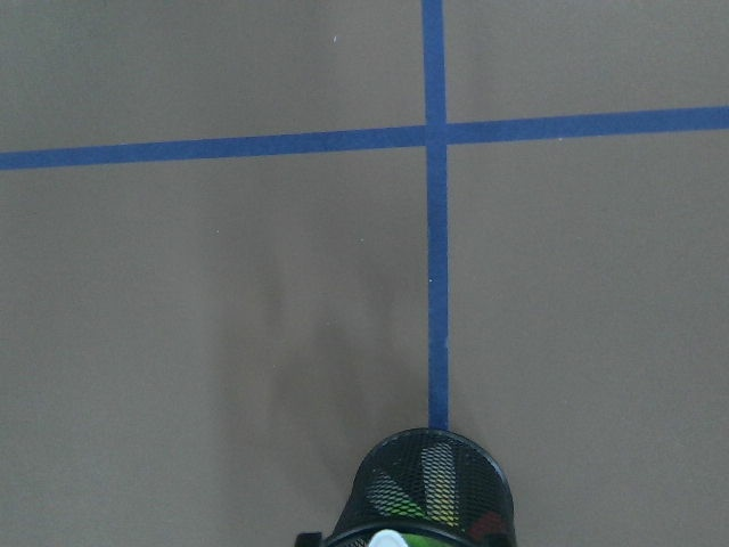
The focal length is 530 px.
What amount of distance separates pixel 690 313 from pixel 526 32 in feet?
0.496

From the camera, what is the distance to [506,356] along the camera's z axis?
26.1cm

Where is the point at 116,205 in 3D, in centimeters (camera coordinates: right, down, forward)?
(-13.9, -3.9, 29.7)

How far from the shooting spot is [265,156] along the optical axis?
0.277 meters

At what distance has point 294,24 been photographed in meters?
0.269

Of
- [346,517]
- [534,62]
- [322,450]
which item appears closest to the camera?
[346,517]

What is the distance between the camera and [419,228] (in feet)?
0.867

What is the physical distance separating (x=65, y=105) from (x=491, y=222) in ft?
0.804

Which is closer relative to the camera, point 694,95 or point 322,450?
point 694,95

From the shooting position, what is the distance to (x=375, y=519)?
0.210 metres

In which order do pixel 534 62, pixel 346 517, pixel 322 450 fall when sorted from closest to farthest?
pixel 346 517
pixel 534 62
pixel 322 450

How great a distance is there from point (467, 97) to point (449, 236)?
6.7 cm

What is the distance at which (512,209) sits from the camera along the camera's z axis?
0.255 metres

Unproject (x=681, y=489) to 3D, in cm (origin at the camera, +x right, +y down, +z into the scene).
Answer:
(15.1, 10.2, 25.0)

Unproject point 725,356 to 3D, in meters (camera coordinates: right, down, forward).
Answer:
(0.165, 0.037, 0.242)

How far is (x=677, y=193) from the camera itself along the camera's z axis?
240 millimetres

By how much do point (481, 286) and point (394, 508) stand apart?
0.362 ft

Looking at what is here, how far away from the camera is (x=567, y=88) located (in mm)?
246

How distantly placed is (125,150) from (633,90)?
26.1 centimetres

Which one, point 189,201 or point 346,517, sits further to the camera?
point 189,201

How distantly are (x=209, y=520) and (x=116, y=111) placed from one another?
236 mm

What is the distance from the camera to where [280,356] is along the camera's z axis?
0.285 meters

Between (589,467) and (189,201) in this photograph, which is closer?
(589,467)
